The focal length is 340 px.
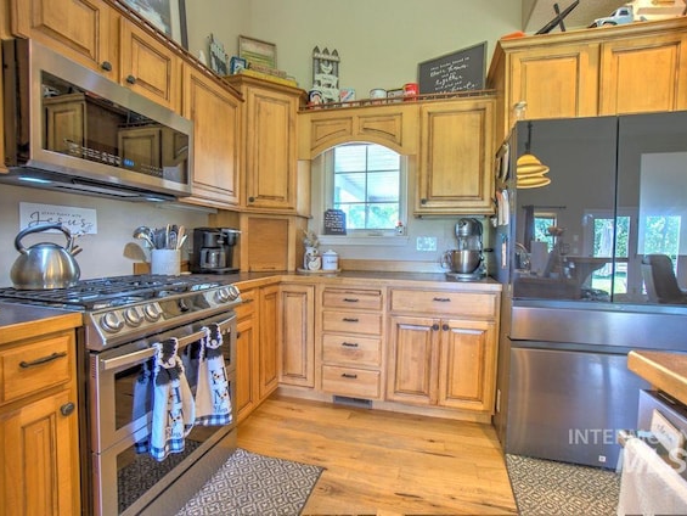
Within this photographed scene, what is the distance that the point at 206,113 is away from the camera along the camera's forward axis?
219 cm

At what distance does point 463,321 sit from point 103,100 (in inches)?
85.4

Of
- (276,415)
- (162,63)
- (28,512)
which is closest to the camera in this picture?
(28,512)

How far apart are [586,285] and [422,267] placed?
1251 mm

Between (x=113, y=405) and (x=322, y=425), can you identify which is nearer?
(x=113, y=405)

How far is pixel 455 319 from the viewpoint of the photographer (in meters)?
2.14

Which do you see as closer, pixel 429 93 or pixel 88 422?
pixel 88 422

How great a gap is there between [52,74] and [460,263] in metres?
2.35

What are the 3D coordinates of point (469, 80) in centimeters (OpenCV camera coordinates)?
(97, -135, 258)

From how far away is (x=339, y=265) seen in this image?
2989 mm

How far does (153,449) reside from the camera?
4.20 ft

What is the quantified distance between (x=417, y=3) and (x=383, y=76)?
62cm

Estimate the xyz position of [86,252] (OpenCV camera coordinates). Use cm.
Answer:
(-134, -3, 184)

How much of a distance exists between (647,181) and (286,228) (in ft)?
7.54

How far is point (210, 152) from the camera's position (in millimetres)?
2245

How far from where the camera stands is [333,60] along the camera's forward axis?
2.98 m

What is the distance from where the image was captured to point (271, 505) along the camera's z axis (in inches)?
58.9

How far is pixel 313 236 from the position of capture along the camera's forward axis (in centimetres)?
305

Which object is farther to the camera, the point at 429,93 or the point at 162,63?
the point at 429,93

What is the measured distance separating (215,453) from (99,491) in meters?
0.62

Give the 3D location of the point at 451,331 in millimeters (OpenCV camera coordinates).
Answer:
(690, 468, 2154)

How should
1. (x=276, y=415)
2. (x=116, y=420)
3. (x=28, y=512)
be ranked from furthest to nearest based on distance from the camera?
1. (x=276, y=415)
2. (x=116, y=420)
3. (x=28, y=512)

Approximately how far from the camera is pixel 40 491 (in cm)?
103
